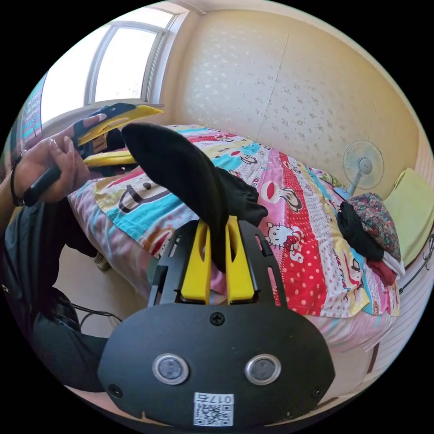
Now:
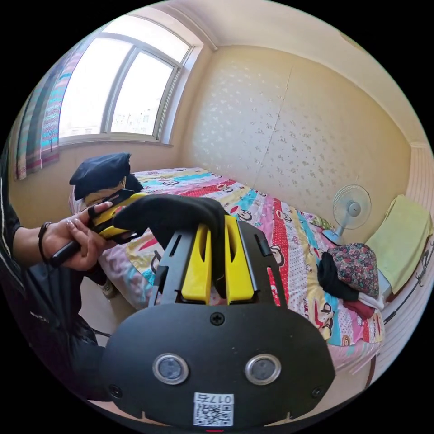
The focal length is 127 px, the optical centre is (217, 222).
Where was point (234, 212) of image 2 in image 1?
[236, 155]
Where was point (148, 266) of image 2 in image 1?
[118, 203]
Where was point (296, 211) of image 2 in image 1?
[304, 166]
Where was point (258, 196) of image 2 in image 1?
[262, 148]
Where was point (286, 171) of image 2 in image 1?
[291, 123]
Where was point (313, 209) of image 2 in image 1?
[322, 165]
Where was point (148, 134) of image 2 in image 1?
[136, 98]
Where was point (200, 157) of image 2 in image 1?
[194, 113]
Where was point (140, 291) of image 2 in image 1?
[106, 239]
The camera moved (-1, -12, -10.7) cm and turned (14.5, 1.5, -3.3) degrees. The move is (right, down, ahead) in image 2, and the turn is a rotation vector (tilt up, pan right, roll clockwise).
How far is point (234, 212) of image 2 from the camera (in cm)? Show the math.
Same point in image 1: (236, 155)
Lens distortion: too large to triangulate
Depth by eye ~ 78.7 cm
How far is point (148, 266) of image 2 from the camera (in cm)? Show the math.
Same point in image 1: (118, 203)
Lens distortion: too large to triangulate
Depth by eye ~ 31.0 cm
